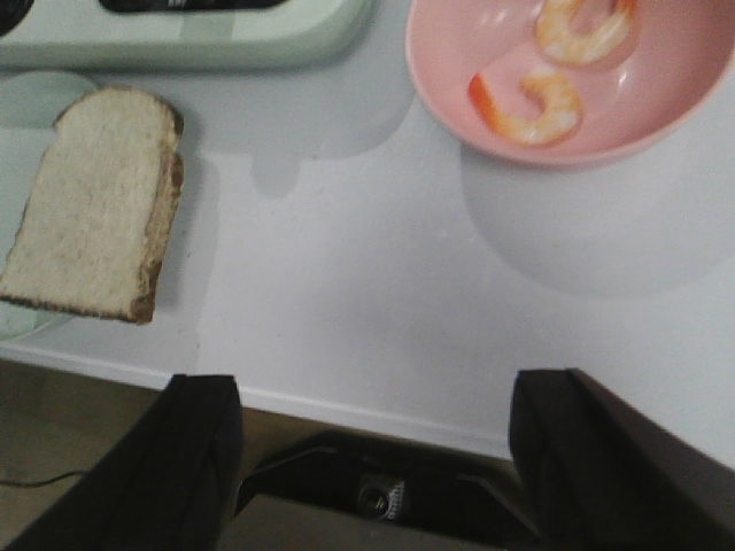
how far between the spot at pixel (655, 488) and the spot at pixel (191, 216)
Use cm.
It's about 31.3 cm.

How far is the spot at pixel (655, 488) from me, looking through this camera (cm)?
7.3 cm or so.

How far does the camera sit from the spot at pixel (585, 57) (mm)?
Looks like 277 mm.

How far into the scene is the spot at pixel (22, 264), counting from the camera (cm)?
Depth: 33.5 cm.

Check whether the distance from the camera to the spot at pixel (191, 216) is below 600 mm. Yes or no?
Yes.

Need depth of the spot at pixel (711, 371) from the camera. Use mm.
I'd say 242 mm.

